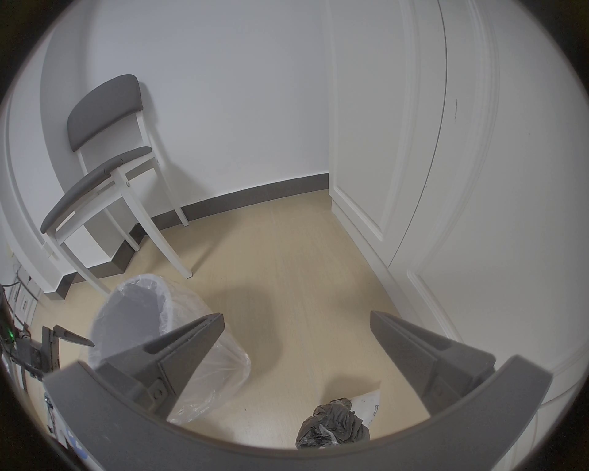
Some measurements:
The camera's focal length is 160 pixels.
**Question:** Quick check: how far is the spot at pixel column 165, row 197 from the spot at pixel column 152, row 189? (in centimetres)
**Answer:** I'd say 8.5 cm.

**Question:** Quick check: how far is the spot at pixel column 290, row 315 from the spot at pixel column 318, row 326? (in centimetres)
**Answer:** I'd say 7.8 cm.

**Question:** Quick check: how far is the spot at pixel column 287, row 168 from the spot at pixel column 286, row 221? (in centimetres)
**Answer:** I'd say 28.0 cm.

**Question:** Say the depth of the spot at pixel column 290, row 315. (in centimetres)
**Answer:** Maybe 39.5 cm.

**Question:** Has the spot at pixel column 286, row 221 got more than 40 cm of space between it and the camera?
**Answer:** Yes.

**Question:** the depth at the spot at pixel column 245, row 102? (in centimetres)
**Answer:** The camera is 50.5 cm from the spot at pixel column 245, row 102.

